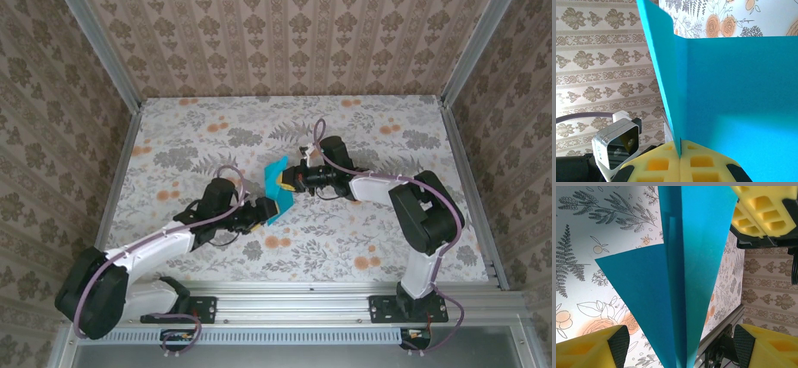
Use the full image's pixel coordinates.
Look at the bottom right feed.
### Are my fingertips within 0.9 inches of the folded paper seen at (696, 242)?
no

